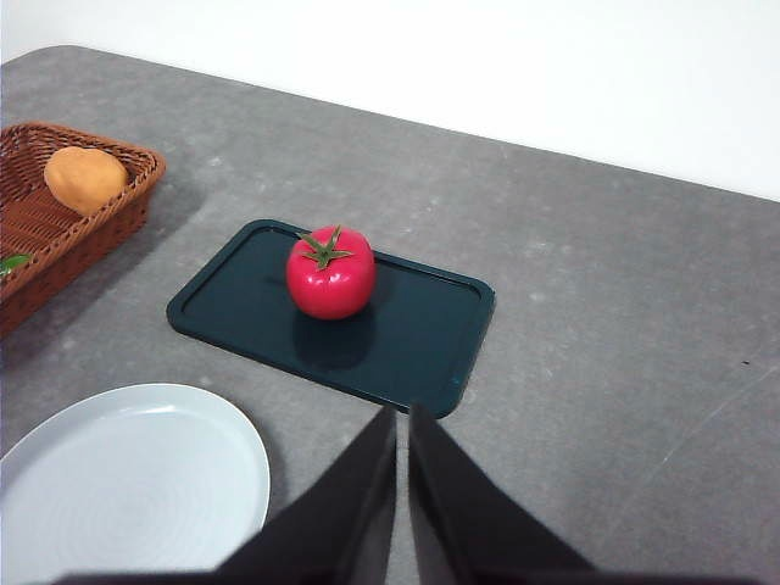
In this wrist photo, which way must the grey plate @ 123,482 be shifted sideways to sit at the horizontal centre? right
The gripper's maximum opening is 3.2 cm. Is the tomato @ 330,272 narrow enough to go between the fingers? no
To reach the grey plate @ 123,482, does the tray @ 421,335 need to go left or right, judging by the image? left
